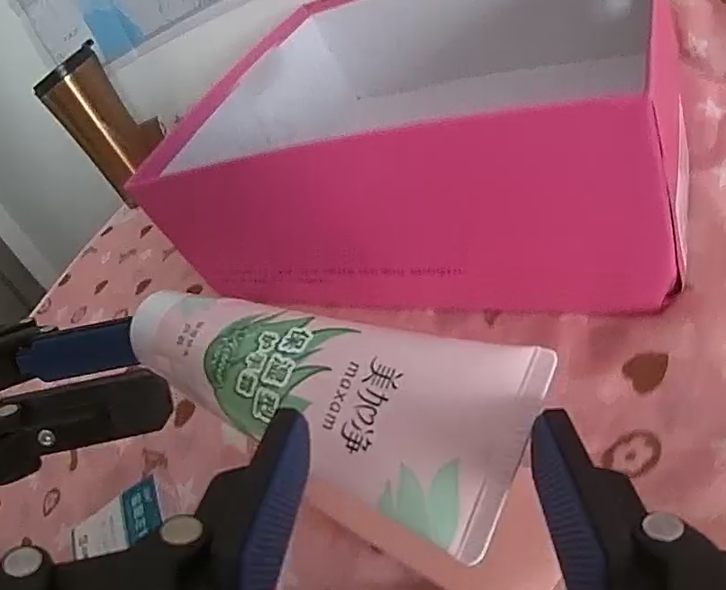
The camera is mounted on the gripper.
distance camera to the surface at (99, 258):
0.543 meters.
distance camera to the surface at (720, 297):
0.195 meters.
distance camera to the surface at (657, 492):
0.160 meters.
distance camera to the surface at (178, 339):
0.178 meters.
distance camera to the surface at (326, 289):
0.306 meters.
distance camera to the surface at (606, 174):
0.169 meters.
